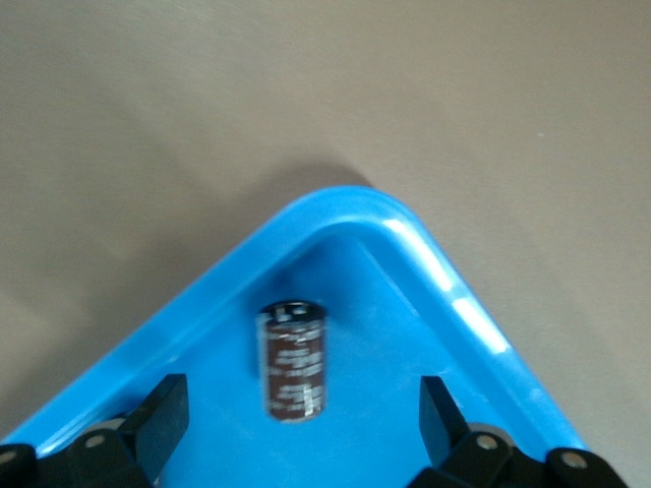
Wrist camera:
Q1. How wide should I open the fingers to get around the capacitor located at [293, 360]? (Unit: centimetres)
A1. About 2.7 centimetres.

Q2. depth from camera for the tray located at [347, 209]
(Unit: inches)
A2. About 5.8 inches.

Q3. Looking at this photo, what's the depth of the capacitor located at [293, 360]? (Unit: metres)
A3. About 0.155 metres.

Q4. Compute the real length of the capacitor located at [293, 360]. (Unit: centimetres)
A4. About 4.9 centimetres.

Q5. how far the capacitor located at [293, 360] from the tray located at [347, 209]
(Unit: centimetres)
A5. About 6.2 centimetres.

